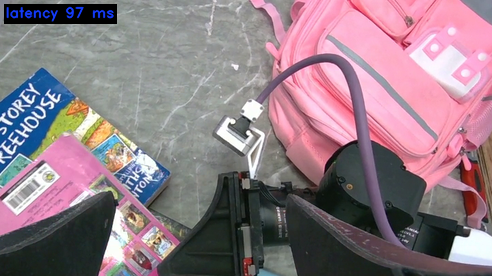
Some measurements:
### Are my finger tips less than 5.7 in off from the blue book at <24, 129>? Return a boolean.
false

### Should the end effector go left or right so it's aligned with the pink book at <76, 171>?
left

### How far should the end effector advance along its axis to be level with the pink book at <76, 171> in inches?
3.9

